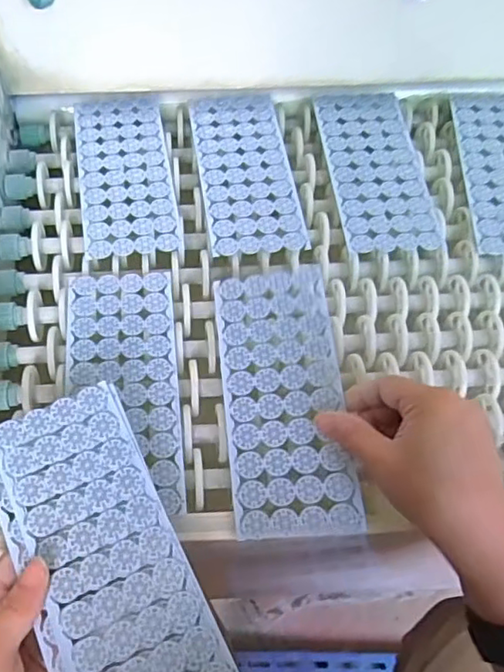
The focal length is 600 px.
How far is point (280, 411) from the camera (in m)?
0.405
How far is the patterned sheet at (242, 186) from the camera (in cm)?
51.8
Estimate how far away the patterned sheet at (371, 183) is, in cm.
51.9
